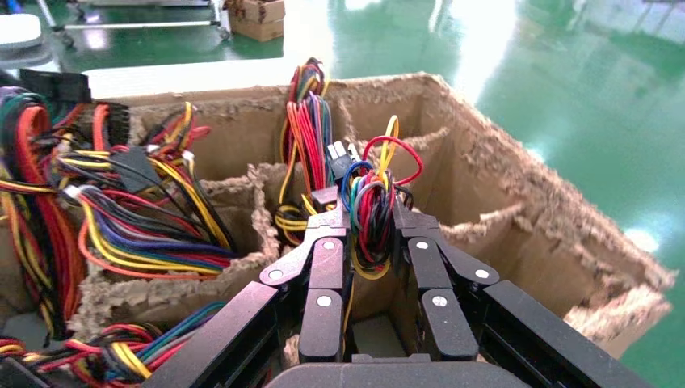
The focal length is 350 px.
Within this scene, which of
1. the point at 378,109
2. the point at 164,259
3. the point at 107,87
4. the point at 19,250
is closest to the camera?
the point at 164,259

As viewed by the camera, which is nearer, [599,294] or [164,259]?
[164,259]

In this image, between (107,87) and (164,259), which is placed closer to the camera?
(164,259)

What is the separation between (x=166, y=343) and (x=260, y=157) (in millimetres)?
210

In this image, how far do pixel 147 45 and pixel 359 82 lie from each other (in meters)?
2.611

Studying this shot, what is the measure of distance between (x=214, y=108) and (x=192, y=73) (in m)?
0.689

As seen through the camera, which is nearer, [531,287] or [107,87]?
[531,287]

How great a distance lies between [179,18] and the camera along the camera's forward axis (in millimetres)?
2686

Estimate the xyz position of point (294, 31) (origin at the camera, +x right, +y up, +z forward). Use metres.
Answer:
(-0.417, 1.368, 2.893)

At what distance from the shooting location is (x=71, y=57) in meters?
2.117

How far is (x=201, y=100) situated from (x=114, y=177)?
0.412 feet

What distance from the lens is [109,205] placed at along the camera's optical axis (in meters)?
0.164

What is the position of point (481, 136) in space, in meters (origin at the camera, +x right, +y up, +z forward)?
(0.111, 0.050, 0.284)

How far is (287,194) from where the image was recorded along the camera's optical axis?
25.8 centimetres

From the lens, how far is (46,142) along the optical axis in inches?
8.56

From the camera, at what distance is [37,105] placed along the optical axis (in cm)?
20.0

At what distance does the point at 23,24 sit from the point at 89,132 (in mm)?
2149

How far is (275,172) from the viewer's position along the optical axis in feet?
0.828

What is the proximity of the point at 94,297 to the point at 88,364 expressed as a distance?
0.120 feet

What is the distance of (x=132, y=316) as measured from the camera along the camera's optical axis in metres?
0.184

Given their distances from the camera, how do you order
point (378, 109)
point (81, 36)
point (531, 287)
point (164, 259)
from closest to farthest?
point (164, 259) < point (531, 287) < point (378, 109) < point (81, 36)

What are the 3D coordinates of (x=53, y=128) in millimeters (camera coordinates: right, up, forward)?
(-190, 45, 228)

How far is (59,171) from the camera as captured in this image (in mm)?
180
